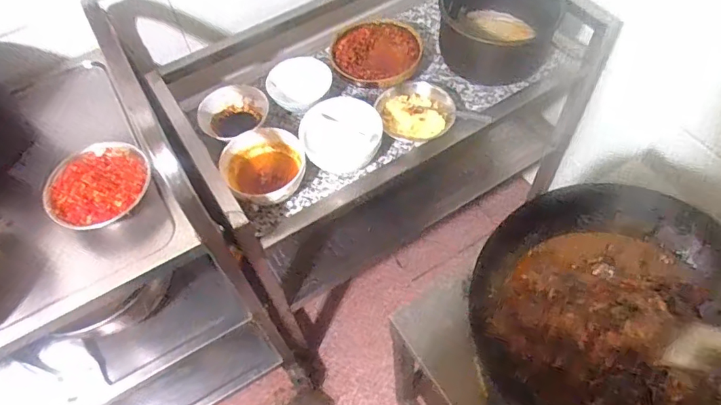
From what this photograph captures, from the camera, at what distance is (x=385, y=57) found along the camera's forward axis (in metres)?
1.050

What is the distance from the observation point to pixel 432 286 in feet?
4.882

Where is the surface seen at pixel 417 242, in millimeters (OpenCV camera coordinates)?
(161, 113, 1433)

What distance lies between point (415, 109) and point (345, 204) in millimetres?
227

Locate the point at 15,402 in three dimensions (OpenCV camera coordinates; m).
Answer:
(-0.565, 0.327, 0.826)

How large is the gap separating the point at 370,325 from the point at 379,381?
14.8cm

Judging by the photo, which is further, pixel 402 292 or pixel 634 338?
pixel 402 292

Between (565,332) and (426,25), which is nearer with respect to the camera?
(565,332)

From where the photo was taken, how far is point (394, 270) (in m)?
1.436

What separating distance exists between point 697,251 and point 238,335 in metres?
0.919

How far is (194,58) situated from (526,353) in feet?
2.635

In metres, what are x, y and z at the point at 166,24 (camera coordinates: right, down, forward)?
(-0.387, -0.354, 1.005)

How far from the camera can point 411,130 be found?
0.953m

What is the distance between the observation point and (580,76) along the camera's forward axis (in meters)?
1.078

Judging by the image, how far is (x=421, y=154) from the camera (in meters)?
0.958

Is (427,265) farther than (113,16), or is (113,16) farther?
(427,265)

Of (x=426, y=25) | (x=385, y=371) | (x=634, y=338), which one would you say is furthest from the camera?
(x=385, y=371)

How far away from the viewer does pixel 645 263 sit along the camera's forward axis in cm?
71.5

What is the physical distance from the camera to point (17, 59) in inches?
38.37

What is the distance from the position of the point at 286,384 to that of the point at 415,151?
771mm

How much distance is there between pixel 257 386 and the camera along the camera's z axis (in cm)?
134.6

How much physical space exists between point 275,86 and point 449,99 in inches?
13.30

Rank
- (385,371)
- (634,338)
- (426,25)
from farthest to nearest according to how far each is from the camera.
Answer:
(385,371), (426,25), (634,338)
